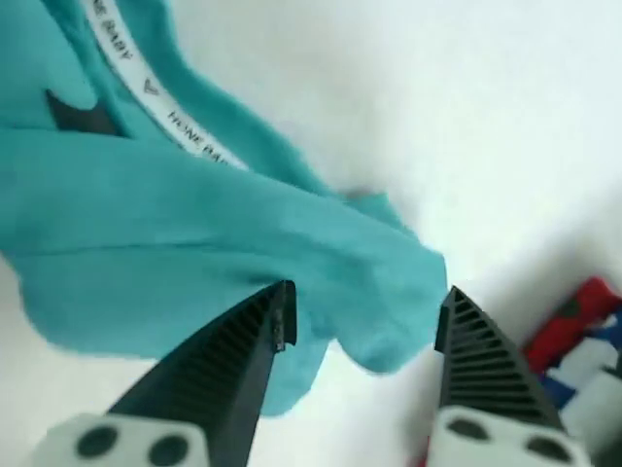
Question: is pixel column 272, row 321 nearer to camera compared to pixel column 407, row 149
(Y/N)
Answer: Y

Question: Tell me how far into the scene pixel column 553, row 35 sits, measured from the camera. Use inches.
Answer: I'd say 6.0 inches.

Question: Next: depth of pixel column 247, row 112 minus depth of pixel column 449, row 333. Use inches.
Answer: It's 1.8 inches farther away.

Question: Straight-line distance, pixel column 12, row 30 to pixel column 407, row 149 (inches)?
Answer: 5.3 inches or so.

Question: how far away is pixel column 12, row 30 from the camera in this shot
Use inches.
Answer: Pixel column 12, row 30 sits about 5.4 inches away.

Question: What distance is there between pixel column 449, row 333 and pixel column 247, row 112 (inches)?
Answer: Best guess: 3.9 inches.

Question: distance pixel column 553, row 35 and pixel column 272, row 321
Use inches.
Answer: That's roughly 5.4 inches.

